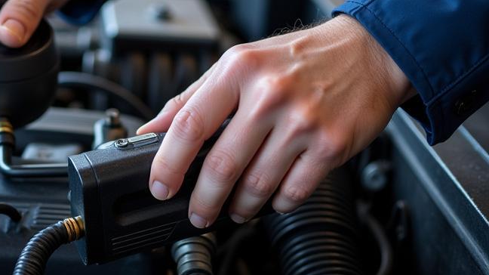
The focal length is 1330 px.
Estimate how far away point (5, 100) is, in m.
1.29
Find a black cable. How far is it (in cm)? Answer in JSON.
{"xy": [36, 270], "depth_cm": 105.4}
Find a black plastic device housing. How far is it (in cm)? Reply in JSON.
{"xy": [128, 199], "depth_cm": 110.4}
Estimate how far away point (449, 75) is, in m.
1.11
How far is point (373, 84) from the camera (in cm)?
110.6
